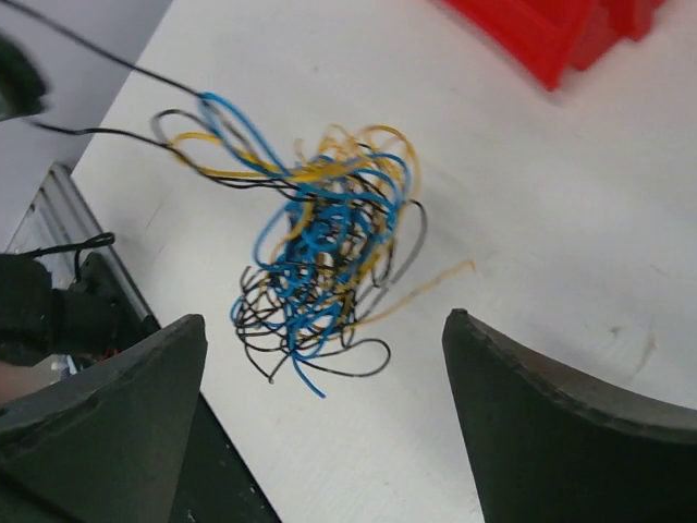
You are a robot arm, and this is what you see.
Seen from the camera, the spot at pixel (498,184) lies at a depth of 0.30 m.
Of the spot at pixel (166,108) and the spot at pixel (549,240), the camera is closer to the spot at pixel (549,240).
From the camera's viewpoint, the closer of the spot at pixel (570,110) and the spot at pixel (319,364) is the spot at pixel (570,110).
